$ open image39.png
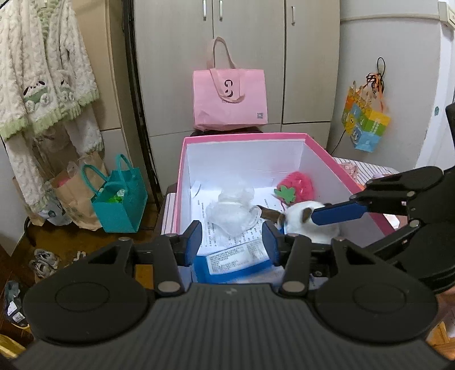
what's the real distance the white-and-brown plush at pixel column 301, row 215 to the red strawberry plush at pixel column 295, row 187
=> 3.7 inches
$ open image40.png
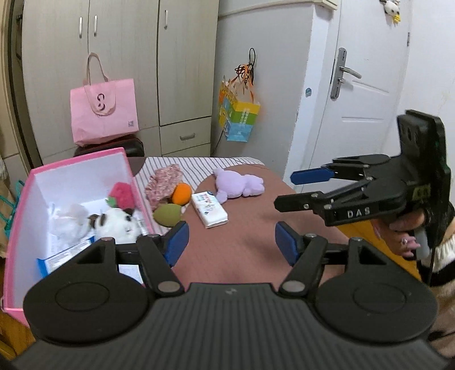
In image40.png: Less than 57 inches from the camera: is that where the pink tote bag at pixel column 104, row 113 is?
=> yep
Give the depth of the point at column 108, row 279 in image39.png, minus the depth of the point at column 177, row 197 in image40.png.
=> -13.2 inches
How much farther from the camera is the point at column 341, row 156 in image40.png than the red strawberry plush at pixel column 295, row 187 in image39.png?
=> 26.7 inches
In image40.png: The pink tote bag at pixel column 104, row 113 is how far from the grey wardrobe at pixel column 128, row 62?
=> 11.1 inches
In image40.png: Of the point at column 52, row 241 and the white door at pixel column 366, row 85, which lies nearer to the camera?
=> the point at column 52, row 241
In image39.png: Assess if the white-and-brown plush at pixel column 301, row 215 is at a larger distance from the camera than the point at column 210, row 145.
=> nope
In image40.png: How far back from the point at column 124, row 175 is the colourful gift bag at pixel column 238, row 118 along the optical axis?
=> 19.3 inches
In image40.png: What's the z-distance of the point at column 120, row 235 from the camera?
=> 10.2 inches
